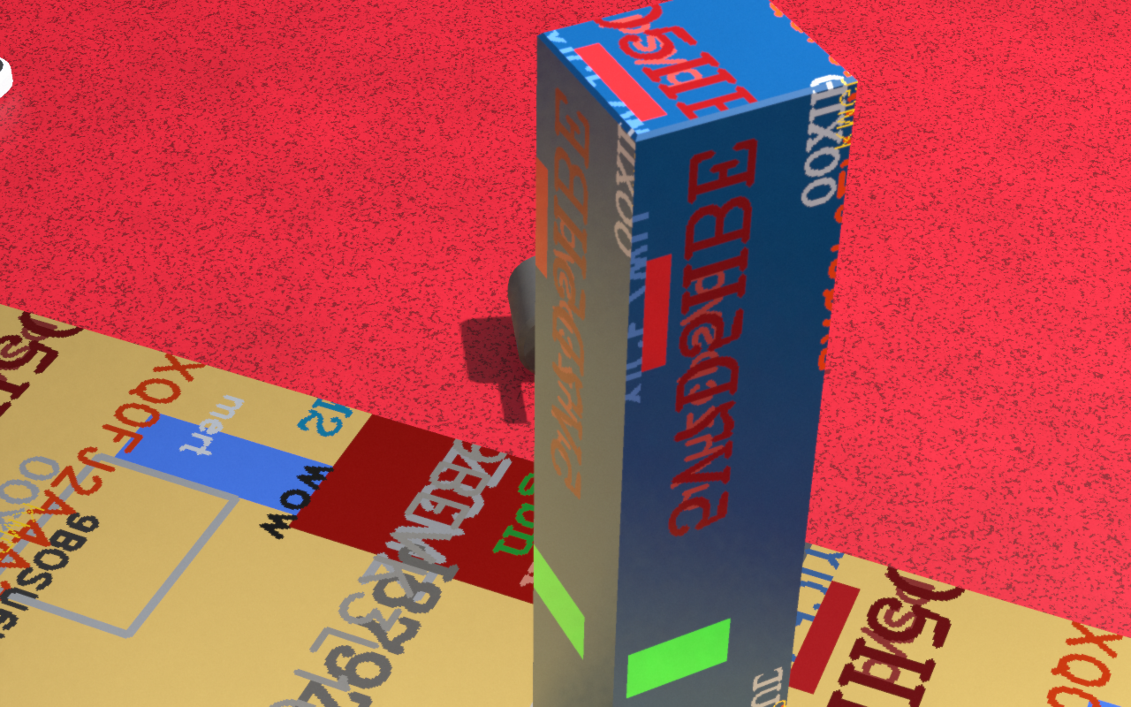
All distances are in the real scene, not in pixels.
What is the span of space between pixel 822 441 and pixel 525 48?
0.714ft

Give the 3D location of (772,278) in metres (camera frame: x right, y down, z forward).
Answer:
(0.036, -0.013, 0.389)

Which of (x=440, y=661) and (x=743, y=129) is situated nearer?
(x=743, y=129)

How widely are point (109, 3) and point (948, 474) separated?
35.6 centimetres

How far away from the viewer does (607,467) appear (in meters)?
0.407

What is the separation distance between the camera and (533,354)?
2.023 ft

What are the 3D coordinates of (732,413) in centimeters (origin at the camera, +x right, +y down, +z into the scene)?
(3.0, 1.1, 40.5)

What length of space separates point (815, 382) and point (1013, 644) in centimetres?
16.5

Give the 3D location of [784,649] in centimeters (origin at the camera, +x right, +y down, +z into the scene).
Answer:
(4.5, 6.1, 45.6)

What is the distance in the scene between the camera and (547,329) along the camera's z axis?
1.361 ft

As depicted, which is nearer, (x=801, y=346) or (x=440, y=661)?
(x=801, y=346)

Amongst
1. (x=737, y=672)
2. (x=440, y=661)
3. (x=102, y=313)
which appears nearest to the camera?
(x=737, y=672)

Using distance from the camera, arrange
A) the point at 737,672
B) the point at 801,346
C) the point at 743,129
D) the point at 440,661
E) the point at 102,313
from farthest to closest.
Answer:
the point at 102,313 → the point at 440,661 → the point at 737,672 → the point at 801,346 → the point at 743,129

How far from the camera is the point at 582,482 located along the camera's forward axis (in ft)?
1.380

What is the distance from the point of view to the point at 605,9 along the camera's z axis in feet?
2.561

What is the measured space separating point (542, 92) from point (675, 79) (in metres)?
0.028

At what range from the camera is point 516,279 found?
0.626 metres

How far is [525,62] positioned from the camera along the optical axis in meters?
0.753

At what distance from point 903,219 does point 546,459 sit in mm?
280

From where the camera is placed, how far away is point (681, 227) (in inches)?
14.62

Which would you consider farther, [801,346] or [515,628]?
[515,628]

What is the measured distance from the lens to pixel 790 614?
450 mm

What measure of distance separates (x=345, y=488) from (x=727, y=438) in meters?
0.201
